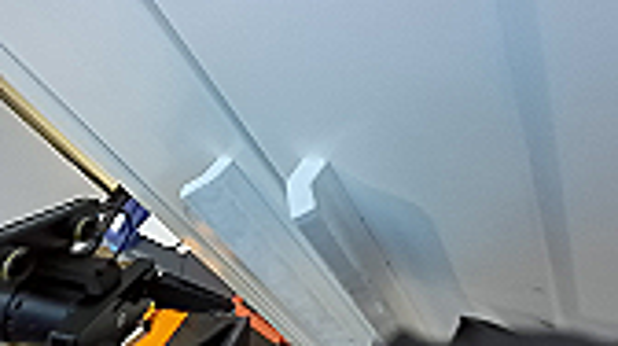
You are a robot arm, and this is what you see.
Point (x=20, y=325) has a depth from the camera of 22 cm.
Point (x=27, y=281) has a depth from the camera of 23 cm.
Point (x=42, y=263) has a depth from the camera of 24 cm.
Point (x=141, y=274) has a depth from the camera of 28 cm.
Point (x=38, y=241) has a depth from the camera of 24 cm.
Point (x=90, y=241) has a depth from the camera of 27 cm.
